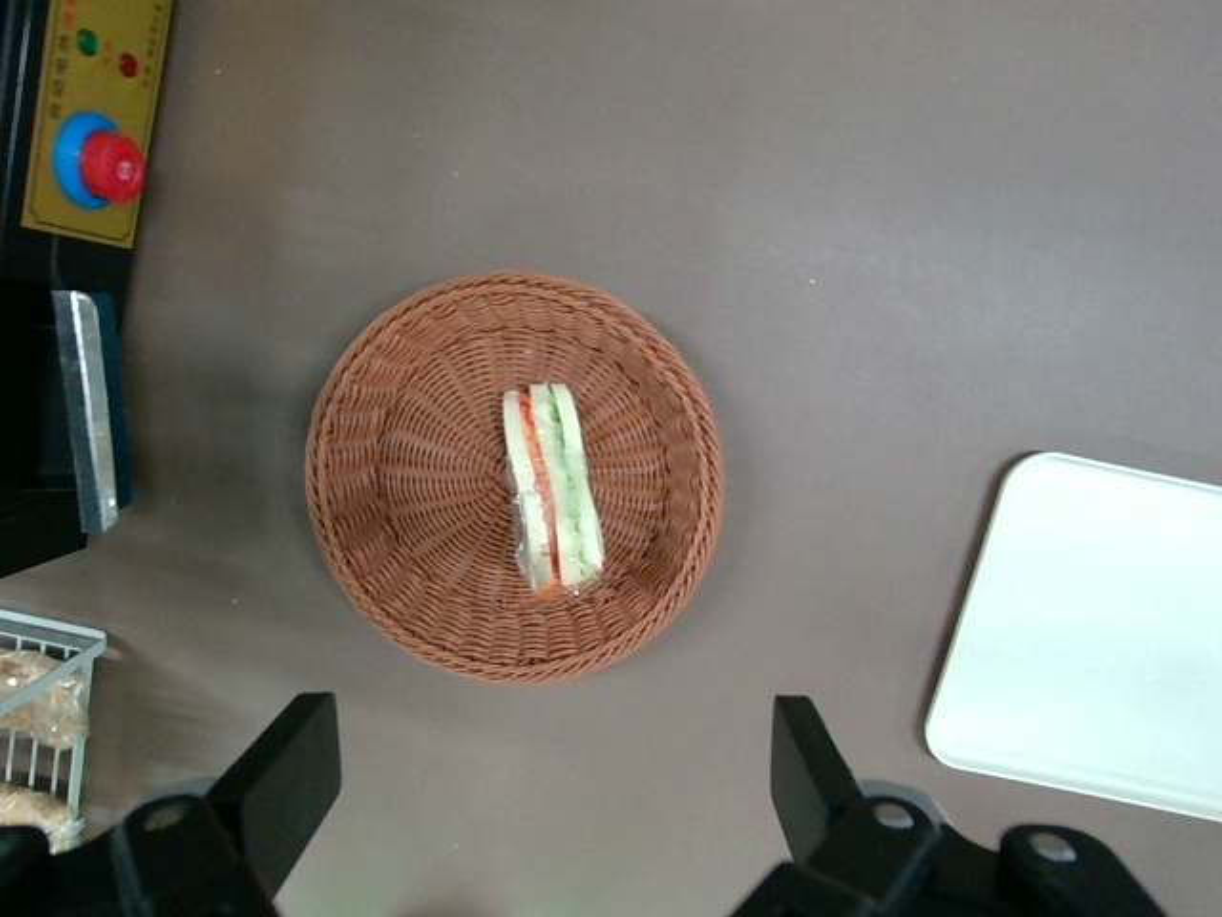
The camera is 55.5 cm above the work surface.
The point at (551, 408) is 4.4 cm above the work surface.
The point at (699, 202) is 0.0 cm above the work surface.
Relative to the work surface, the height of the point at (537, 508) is 9.8 cm.
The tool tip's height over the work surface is 40.5 cm.
